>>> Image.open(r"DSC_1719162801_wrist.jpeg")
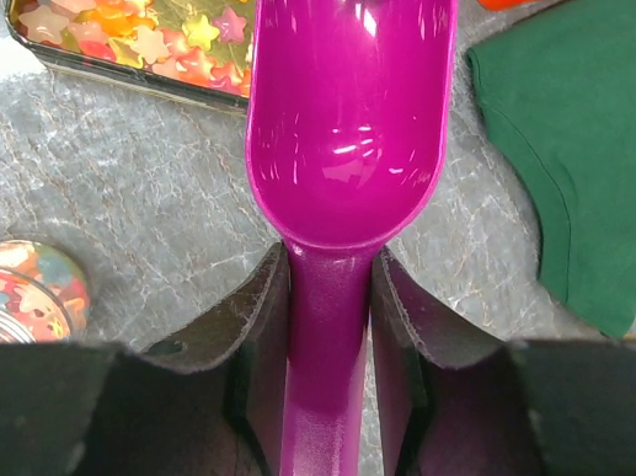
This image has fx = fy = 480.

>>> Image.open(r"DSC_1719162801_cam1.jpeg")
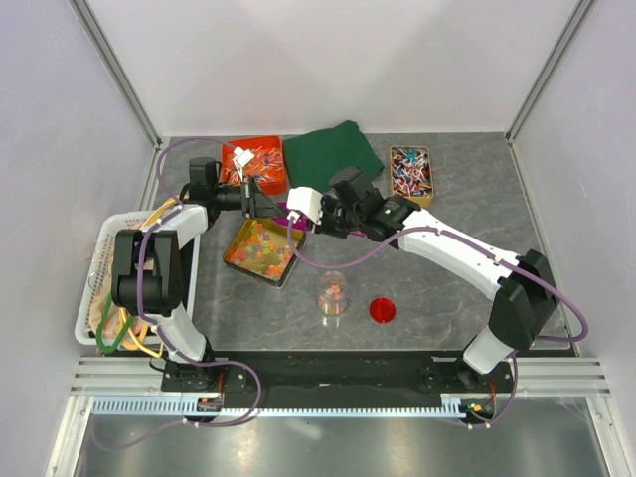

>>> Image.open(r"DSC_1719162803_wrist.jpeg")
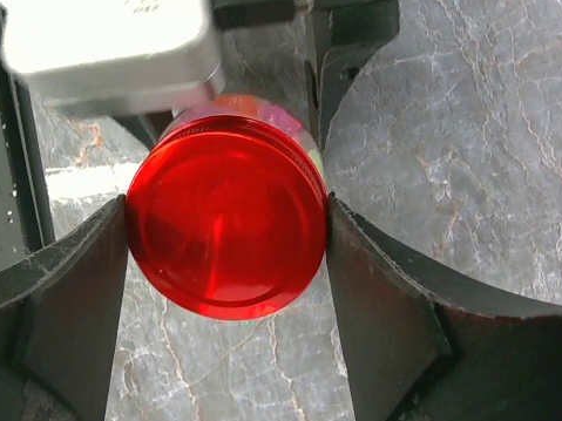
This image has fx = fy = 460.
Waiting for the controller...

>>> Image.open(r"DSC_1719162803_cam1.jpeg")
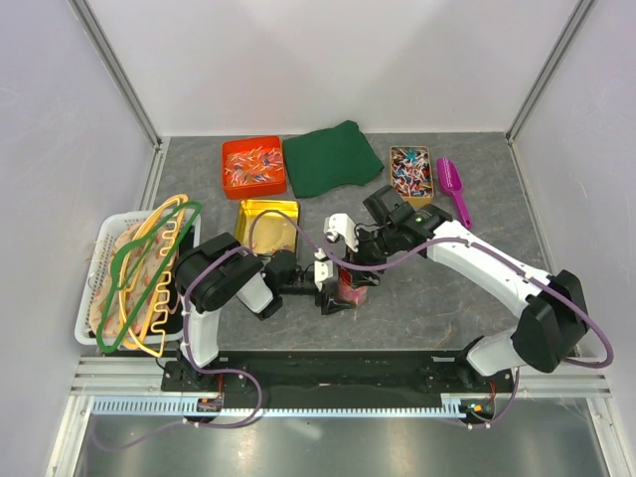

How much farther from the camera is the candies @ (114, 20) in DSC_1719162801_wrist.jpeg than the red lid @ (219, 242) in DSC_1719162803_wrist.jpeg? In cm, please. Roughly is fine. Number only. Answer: 13
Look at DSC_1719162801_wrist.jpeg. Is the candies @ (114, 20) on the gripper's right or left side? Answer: left
